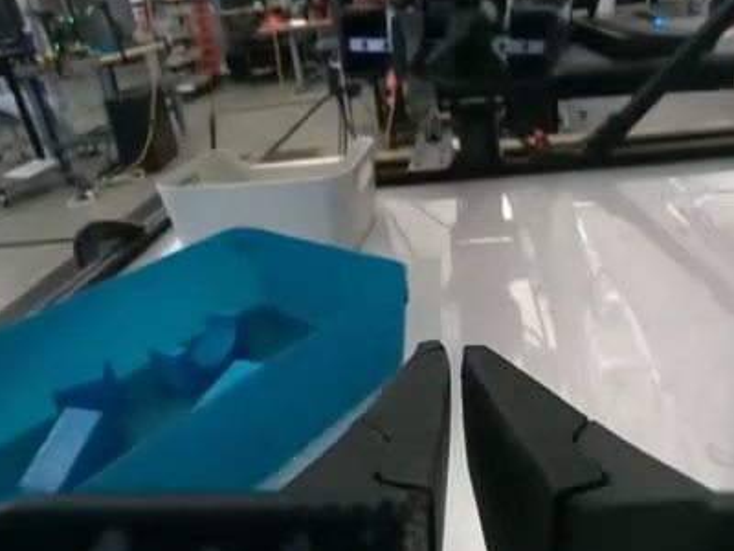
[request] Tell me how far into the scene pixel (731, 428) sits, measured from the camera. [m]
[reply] 0.270 meters.
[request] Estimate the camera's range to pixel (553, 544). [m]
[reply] 0.060 meters.
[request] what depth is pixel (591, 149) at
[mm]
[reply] 593 millimeters.
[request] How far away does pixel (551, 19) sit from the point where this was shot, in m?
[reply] 0.457 meters.
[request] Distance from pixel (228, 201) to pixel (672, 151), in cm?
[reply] 43.1 centimeters.
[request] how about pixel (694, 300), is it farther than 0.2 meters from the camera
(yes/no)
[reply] Yes.
